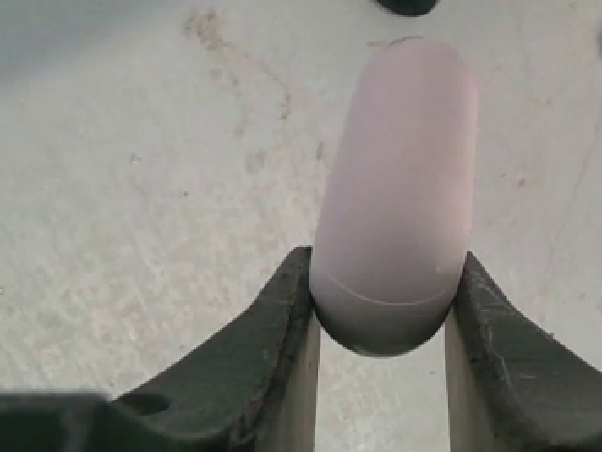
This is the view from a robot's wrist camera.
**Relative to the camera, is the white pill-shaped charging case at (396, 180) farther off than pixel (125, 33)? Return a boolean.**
False

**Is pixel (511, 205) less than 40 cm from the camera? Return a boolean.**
True

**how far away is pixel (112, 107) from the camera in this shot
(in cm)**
19.0 cm.

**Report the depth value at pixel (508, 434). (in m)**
0.063 m.

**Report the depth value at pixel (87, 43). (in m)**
0.182 m.

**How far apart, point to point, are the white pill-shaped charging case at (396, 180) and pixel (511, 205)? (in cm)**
17.2 cm.

